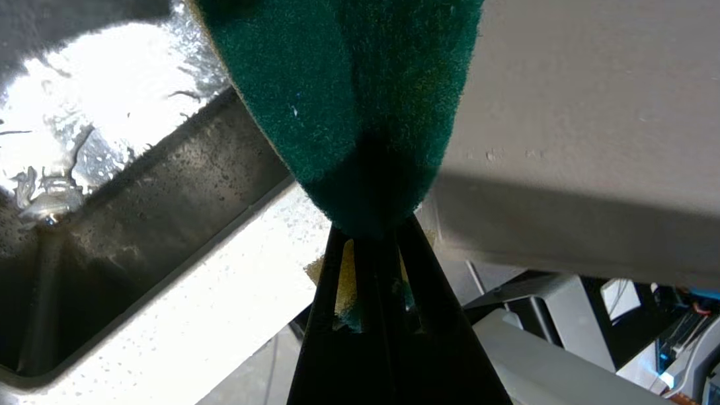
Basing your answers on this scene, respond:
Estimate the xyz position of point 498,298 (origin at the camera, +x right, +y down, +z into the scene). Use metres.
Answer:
(0.153, 0.108, 0.480)

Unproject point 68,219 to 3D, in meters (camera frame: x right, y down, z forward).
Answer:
(-0.307, 0.018, 0.434)

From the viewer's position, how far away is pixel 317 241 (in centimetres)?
33.6

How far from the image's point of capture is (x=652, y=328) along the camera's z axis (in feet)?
1.785

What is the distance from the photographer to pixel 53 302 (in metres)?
0.333

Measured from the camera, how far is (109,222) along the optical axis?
17.87 inches

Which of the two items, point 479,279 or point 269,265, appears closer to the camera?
point 269,265

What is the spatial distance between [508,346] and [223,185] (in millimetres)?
349

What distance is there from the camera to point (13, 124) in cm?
39.1

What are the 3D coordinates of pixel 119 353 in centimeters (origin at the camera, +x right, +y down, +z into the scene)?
(-16.7, 10.4, 28.4)

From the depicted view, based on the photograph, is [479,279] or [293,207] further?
[479,279]

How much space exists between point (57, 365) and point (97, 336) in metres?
0.033

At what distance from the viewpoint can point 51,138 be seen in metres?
0.408

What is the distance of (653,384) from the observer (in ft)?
2.969

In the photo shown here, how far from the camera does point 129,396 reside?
0.300 m

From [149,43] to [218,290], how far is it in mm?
279

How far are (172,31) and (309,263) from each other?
11.28 inches

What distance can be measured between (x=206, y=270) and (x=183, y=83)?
0.247 metres

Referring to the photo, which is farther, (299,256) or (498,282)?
(498,282)

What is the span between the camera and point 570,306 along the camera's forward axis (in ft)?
1.559

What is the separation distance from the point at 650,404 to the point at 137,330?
35.0 centimetres
